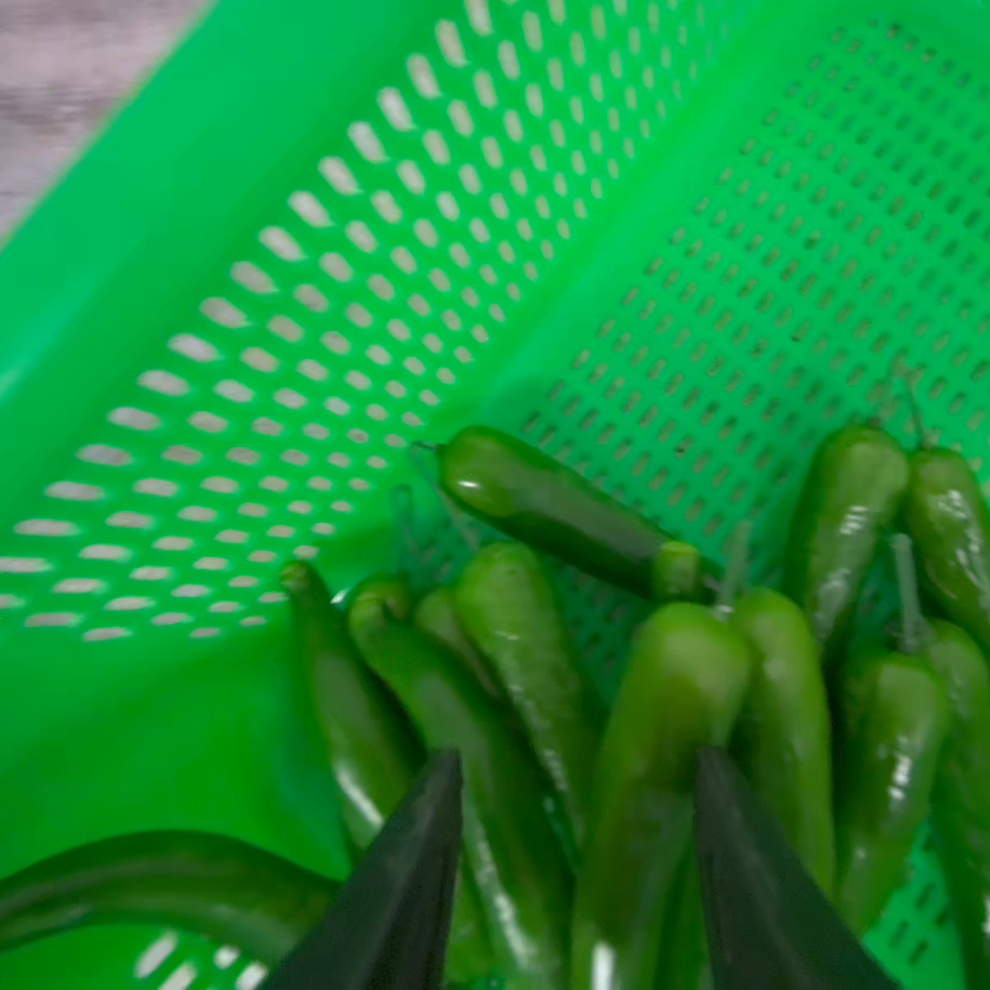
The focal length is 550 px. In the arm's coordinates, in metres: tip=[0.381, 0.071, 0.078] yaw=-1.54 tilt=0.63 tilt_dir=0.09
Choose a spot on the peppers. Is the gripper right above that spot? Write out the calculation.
Peppers: pixel (513, 641)
Spot straight below the gripper: (581, 759)
Error right in the image ≈ -0.014 m
Error up in the image ≈ 0.021 m
Image right, in the arm's axes = (cos(yaw), sin(yaw)) = (cos(-1.54), sin(-1.54)) = (0.031, -1.000)
Image up, in the arm's axes = (-sin(yaw), cos(yaw)) = (1.000, 0.031)
Move = error right * image right + error up * image up = -0.014 * (0.031, -1.000) + 0.021 * (1.000, 0.031) = (0.021, 0.015) m
Target = tip + move = (0.381, 0.071) + (0.021, 0.015) = (0.402, 0.086) m
Distance to move = sqrt(0.021^2 + 0.015^2) = 0.026 m
Lined up (within 0.02 m)? 0.026 >= 0.02, so no
